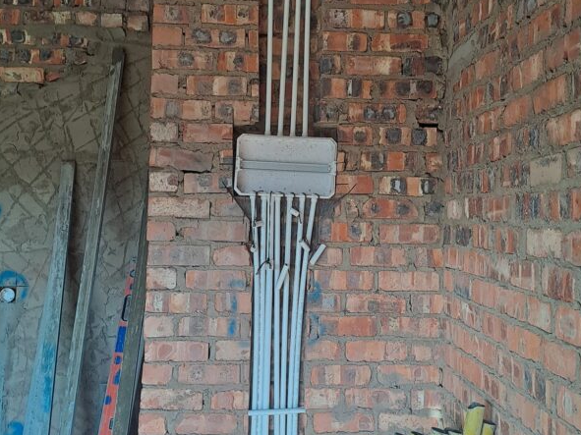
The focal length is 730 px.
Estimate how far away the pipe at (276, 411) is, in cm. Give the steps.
Endpoints: (247, 413), (305, 410)
Actual size ≈ 20.8 cm
Size in pixels = √((305 - 247)² + (413 - 410)²) = 58 px
Distance = focal length × actual size / size in pixels = 730 × 20.8 / 58 = 261.8 cm
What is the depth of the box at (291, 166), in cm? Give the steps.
Endpoints: (234, 164), (336, 169)
Actual size ≈ 37.6 cm
Size in pixels = √((336 - 234)² + (169 - 164)²) = 102 px
Distance = focal length × actual size / size in pixels = 730 × 37.6 / 102 = 269.1 cm
